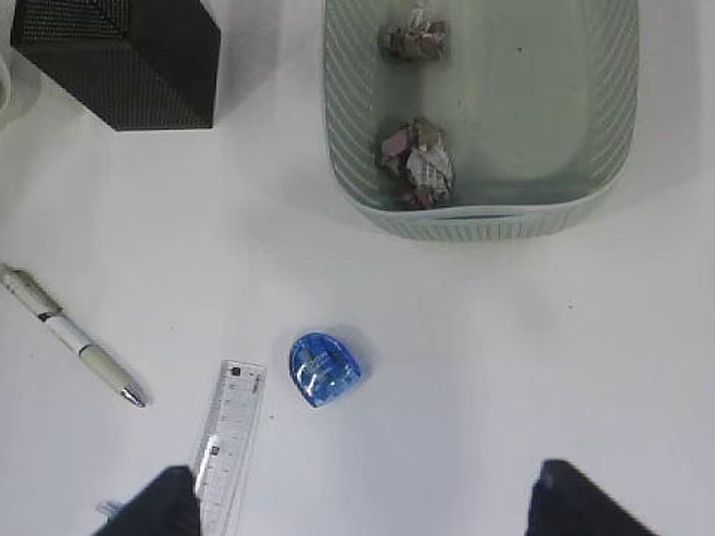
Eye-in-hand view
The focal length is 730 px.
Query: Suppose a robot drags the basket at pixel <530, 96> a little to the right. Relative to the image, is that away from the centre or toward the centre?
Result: Away from the centre
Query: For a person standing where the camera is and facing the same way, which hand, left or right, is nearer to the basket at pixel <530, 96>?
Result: Right
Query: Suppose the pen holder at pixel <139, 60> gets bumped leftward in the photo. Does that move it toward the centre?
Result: No
